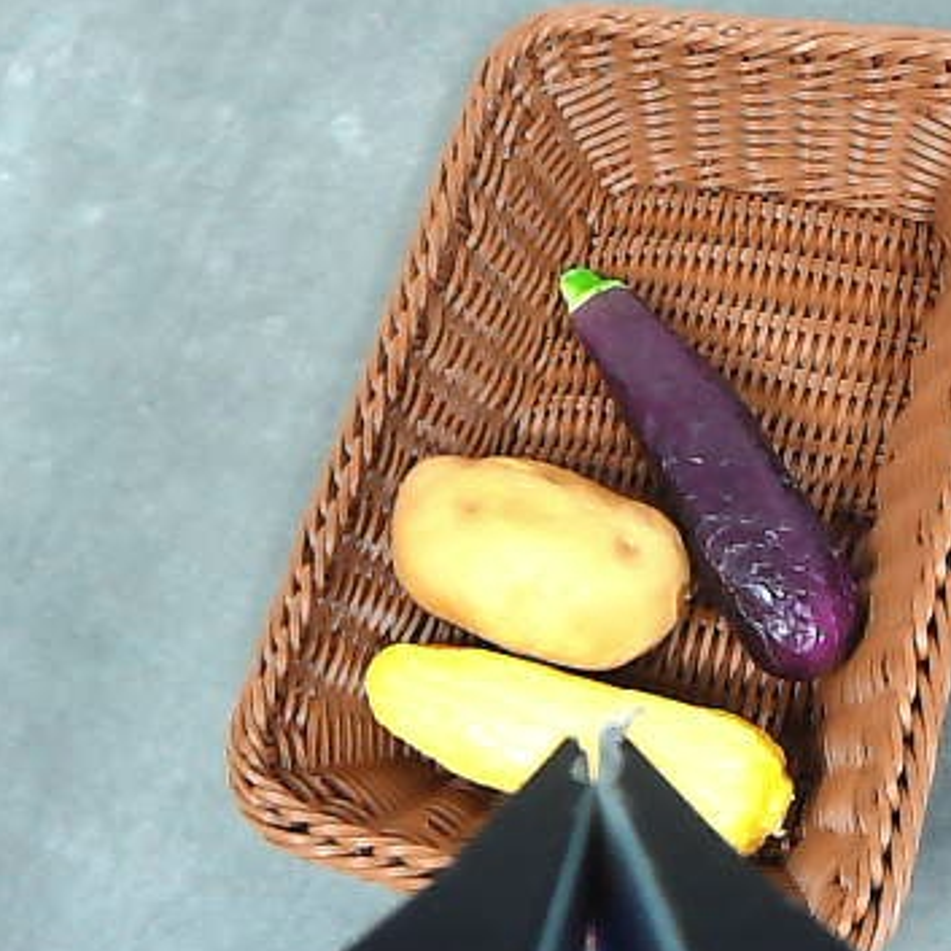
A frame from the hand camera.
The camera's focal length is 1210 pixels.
relative to the woven brown basket at (914, 532), is the yellow corn cob at (510, 712) down or up in the photo
=> Down.
Considering only the vertical axis of the image, is the orange-brown potato at (537, 559) down or up from the yellow corn cob at (510, 712)?
=> Up.
Consider the yellow corn cob at (510, 712). Is the dark purple eggplant at (720, 486) to its right or its left in the image?
=> Right.
For a robot that picked up the woven brown basket at (914, 532), which way would it carry it to reach the dark purple eggplant at (720, 486), left or right in the frame?
=> Left.
From the camera's view, to reach the dark purple eggplant at (720, 486), which way must the orange-brown potato at (537, 559) travel horizontally?
=> Right.
is the dark purple eggplant at (720, 486) too wide for a gripper opening of 0.02 m?
=> Yes.
